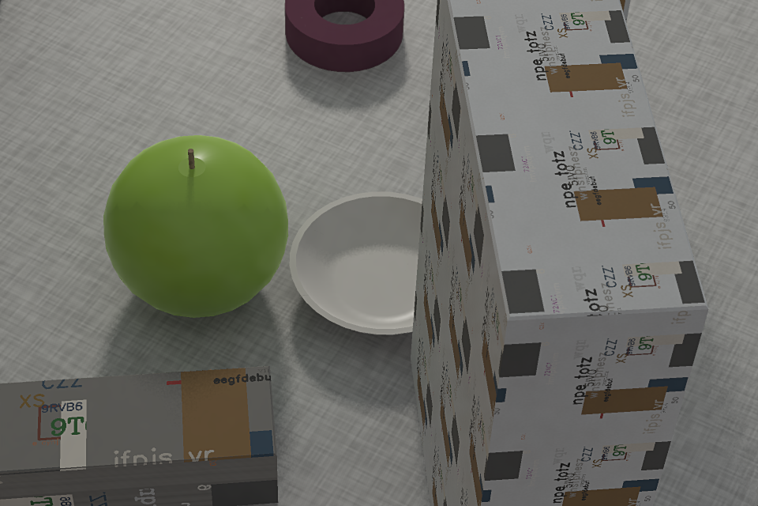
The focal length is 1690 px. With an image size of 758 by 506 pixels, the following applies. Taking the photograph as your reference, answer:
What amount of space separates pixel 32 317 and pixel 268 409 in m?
0.138

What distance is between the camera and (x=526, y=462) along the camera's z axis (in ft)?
1.760

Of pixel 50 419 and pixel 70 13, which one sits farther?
pixel 70 13

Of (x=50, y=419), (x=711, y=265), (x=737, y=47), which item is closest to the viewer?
(x=50, y=419)

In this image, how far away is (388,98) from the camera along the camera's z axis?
2.835ft

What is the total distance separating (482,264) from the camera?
52.1 cm

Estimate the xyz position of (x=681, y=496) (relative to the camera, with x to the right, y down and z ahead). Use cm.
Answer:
(12.8, 10.3, 71.2)

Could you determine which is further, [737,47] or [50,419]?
[737,47]

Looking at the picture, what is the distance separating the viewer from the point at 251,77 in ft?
2.857

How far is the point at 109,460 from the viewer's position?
0.672 meters

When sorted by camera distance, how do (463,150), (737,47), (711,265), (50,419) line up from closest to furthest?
1. (463,150)
2. (50,419)
3. (711,265)
4. (737,47)

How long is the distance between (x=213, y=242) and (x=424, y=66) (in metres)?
0.212

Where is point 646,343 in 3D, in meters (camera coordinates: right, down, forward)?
(0.078, 0.027, 0.495)

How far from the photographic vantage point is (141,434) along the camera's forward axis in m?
0.680

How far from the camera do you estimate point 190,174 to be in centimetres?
72.1

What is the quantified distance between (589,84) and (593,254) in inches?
2.86

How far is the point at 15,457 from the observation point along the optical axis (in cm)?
67.1

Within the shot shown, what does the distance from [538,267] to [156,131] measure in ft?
1.280

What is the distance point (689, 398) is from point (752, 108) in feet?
0.632

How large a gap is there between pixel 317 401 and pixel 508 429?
22.7 centimetres

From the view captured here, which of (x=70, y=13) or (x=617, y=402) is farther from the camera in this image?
(x=70, y=13)

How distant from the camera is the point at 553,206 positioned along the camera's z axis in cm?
50.8

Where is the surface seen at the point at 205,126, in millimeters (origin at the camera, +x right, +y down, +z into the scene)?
(-87, -63, 847)
